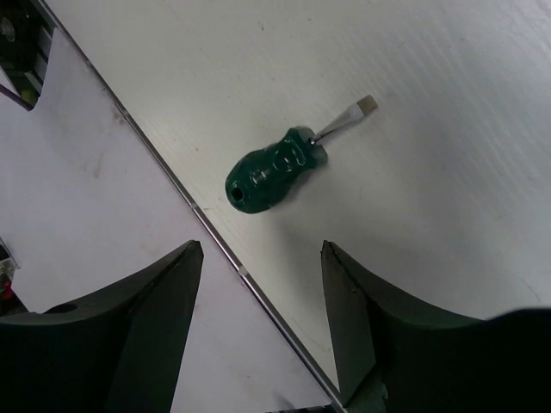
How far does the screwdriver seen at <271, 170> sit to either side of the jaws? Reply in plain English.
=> 0.4 cm right to line up with the screwdriver seen at <271, 170>.
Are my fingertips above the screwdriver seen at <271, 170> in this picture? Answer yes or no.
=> No.
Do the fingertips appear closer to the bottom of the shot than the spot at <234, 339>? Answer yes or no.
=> No.
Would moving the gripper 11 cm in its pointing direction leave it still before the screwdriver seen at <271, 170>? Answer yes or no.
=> no
